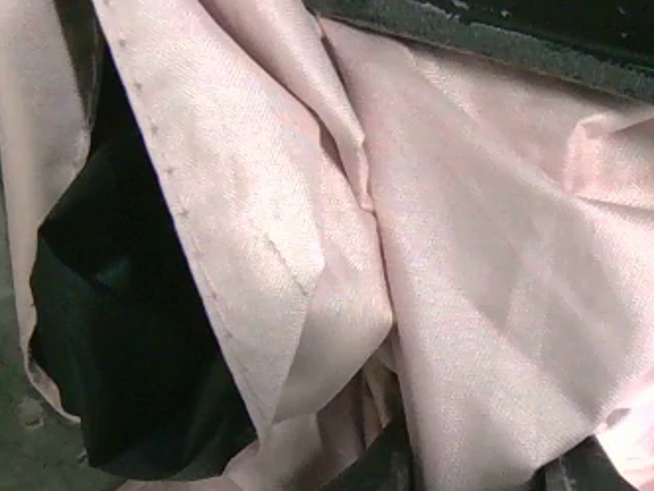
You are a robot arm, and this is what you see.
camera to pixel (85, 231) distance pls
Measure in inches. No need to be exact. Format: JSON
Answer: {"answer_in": 4}
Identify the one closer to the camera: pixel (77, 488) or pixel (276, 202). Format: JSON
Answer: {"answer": "pixel (276, 202)"}
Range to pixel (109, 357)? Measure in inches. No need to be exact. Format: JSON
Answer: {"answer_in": 4}
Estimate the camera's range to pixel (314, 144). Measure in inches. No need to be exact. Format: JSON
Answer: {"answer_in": 4}
